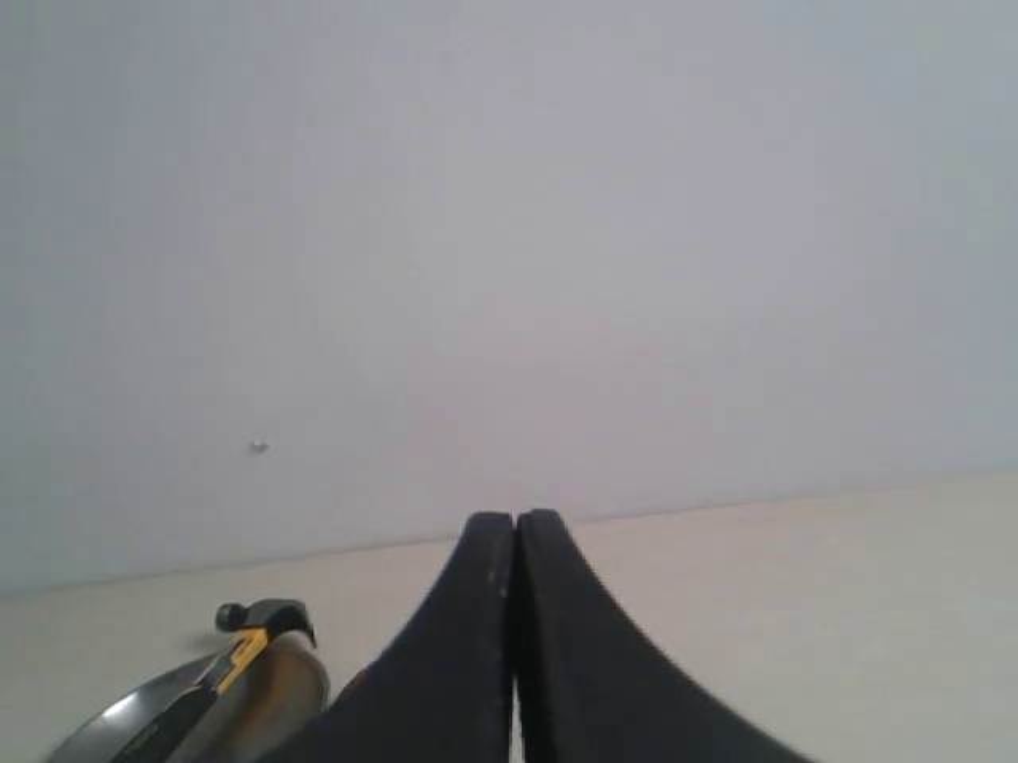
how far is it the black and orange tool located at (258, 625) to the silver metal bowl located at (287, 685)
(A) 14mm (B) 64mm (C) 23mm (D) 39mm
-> B
